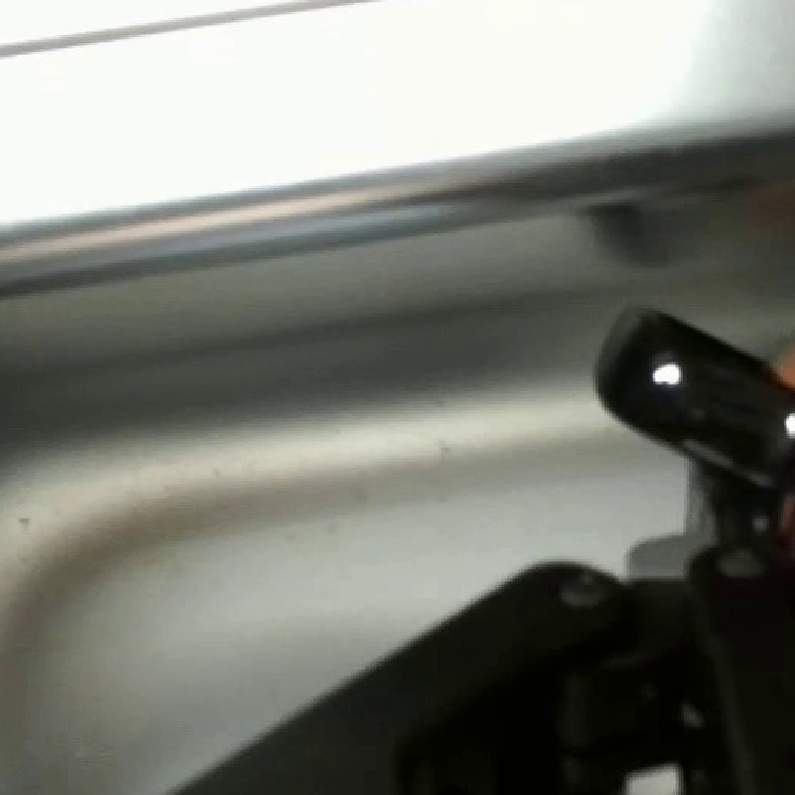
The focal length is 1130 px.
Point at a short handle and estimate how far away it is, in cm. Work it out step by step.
Location: (700, 392)
Edges: (675, 450), (727, 343)
Size in pixels = √((727 − 675)² + (450 − 343)²) = 119 px
Physical size ≈ 1.6 cm
Distance = focal length × physical size / size in pixels = 1130 × 1.6 / 119 = 15.2 cm
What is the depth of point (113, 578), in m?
0.282
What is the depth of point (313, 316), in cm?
25.2
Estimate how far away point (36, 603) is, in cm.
28.1
